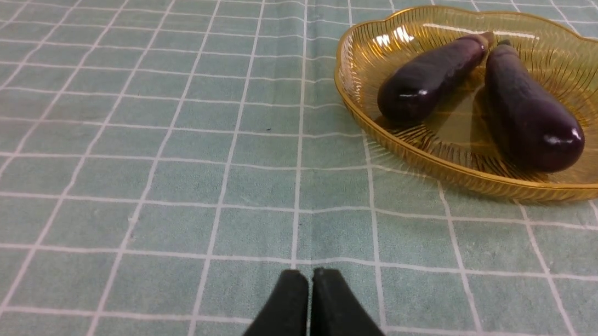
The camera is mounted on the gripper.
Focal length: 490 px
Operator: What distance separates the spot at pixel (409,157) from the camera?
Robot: 312 millimetres or so.
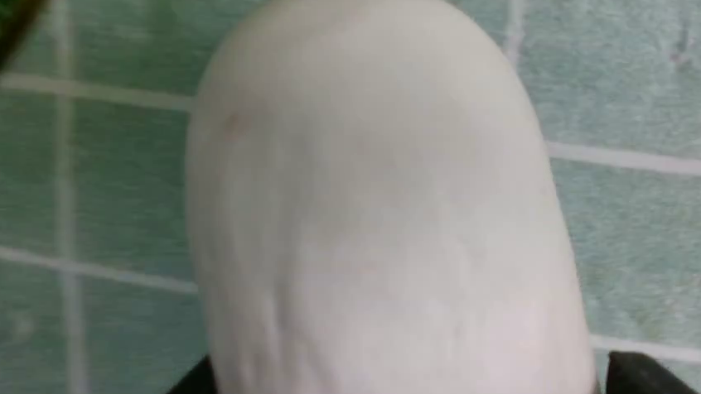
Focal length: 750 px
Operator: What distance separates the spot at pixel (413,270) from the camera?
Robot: 86 millimetres or so.
